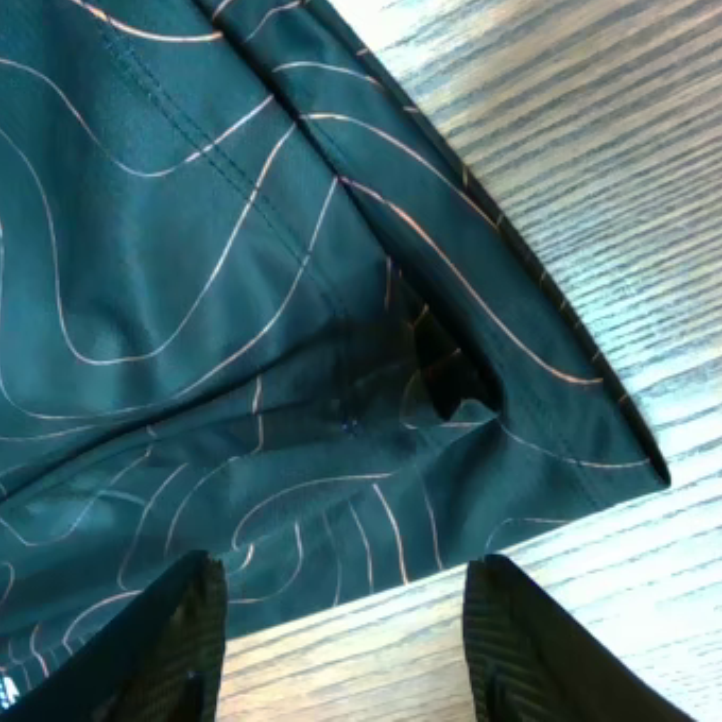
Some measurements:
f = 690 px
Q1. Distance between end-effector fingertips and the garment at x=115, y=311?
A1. 3.9 in

